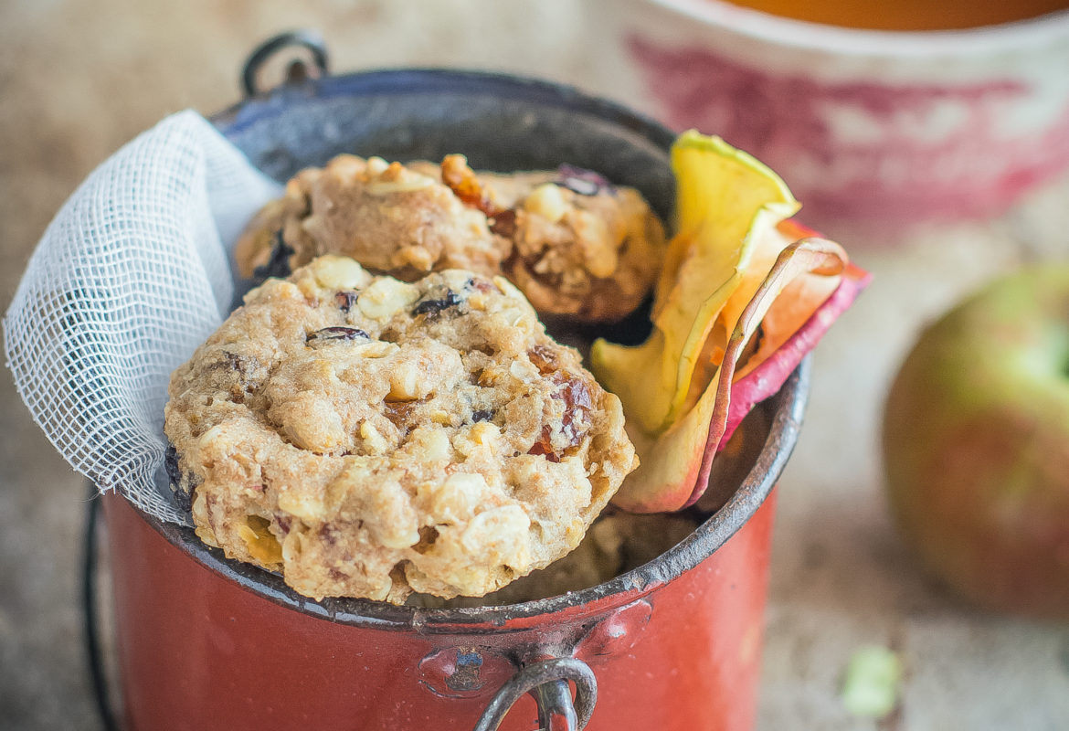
Would you say the bucket rim near (534, 609) is wider than 7 cm?
Yes
What's the end-to-end length of the oatmeal cookie near (392, 433) (centimetres)? Round it.
Around 6 cm
